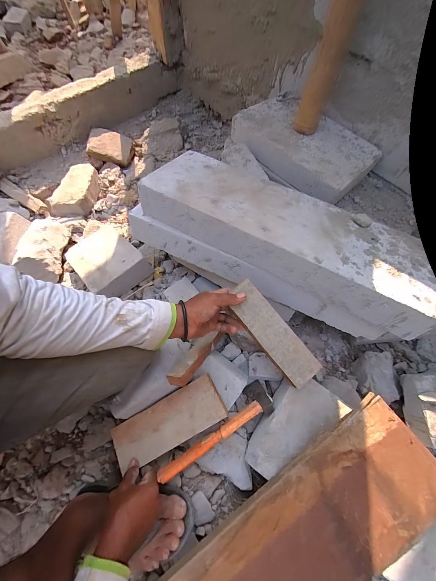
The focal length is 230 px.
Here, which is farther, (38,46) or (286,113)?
(38,46)

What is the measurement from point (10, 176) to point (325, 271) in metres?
1.143

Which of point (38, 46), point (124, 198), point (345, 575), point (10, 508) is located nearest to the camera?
point (345, 575)

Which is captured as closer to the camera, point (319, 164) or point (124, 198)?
point (319, 164)

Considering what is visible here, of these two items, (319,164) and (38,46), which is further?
(38,46)

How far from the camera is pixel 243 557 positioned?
0.366 meters

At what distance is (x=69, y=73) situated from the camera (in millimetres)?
1145

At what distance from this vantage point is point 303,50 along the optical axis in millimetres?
651

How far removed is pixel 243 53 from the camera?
0.771 metres

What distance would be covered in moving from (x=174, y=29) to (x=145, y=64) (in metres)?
0.162

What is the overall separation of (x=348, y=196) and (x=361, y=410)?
579 millimetres

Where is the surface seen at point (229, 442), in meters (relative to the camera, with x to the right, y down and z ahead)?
(0.024, 0.313, 0.473)

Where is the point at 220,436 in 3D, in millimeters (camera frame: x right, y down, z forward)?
(4, 284, 447)

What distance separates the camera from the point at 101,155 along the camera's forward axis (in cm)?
92.0

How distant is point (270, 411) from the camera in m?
0.469

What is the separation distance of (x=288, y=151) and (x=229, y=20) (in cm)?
56.7

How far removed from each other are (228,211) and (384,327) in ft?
1.197

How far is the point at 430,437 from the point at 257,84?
3.641ft

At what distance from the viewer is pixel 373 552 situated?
0.355m

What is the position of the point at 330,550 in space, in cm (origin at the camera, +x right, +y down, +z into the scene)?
(17.2, 39.9, 35.3)

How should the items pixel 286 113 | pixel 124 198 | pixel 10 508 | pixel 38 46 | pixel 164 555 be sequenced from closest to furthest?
1. pixel 164 555
2. pixel 10 508
3. pixel 286 113
4. pixel 124 198
5. pixel 38 46

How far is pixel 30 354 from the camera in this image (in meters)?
0.299

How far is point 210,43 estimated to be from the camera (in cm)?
89.3
